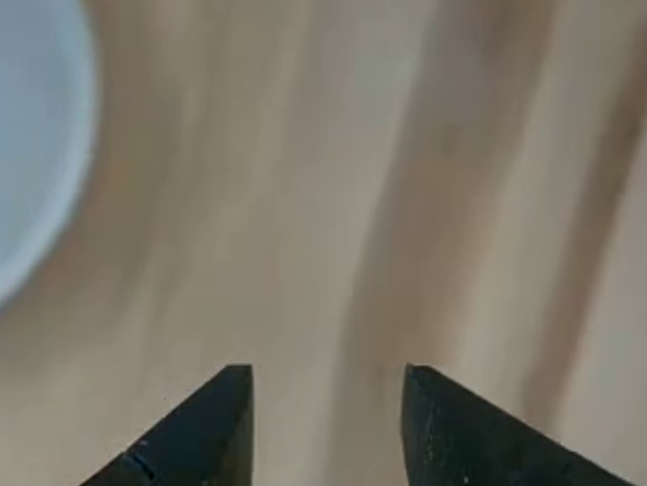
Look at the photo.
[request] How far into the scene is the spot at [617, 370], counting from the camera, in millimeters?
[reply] 268 mm
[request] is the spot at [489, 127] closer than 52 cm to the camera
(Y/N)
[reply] Y
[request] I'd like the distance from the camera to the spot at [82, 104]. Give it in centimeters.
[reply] 25.2 cm
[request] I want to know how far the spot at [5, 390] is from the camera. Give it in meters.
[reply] 0.252 m
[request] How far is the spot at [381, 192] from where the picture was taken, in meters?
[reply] 0.264 m
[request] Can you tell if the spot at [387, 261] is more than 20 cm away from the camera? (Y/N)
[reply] Y
